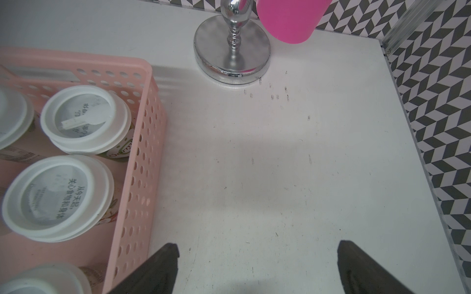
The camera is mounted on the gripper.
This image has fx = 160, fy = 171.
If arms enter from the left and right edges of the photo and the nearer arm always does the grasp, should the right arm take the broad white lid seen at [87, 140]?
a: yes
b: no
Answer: b
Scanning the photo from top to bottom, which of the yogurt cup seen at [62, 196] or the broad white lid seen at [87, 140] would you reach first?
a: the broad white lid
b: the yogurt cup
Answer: a
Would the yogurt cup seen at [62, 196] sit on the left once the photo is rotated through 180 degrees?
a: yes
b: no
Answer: b
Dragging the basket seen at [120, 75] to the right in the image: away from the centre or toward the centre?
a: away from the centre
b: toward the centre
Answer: b
